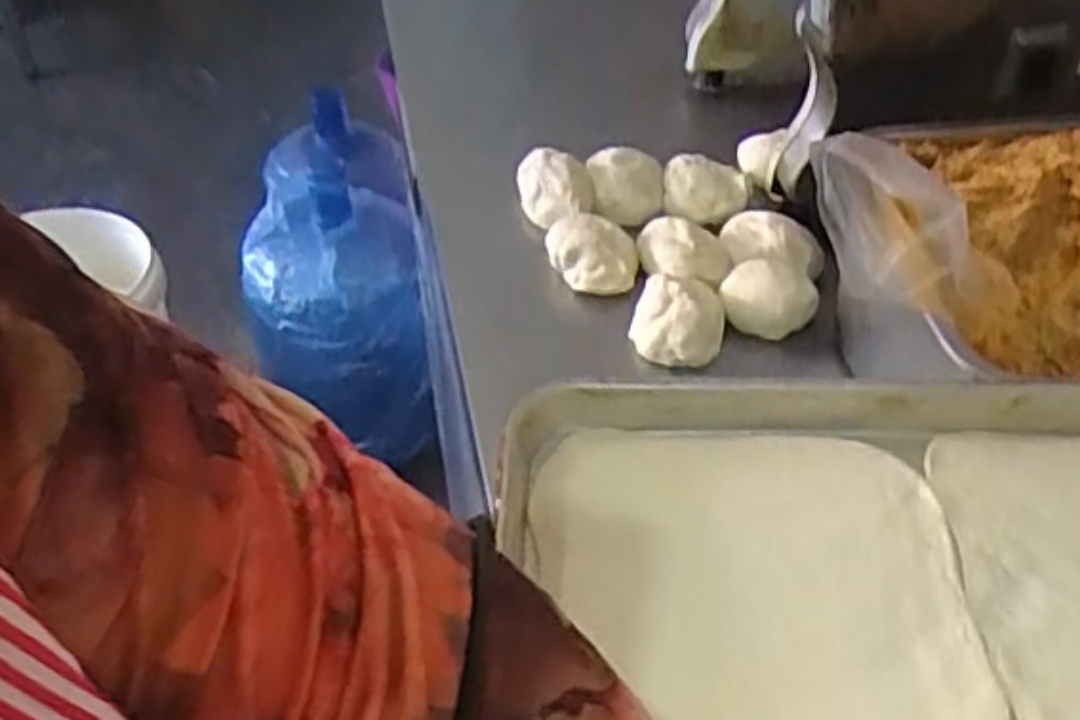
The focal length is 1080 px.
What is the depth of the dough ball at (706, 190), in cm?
90.5
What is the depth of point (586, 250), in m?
0.81
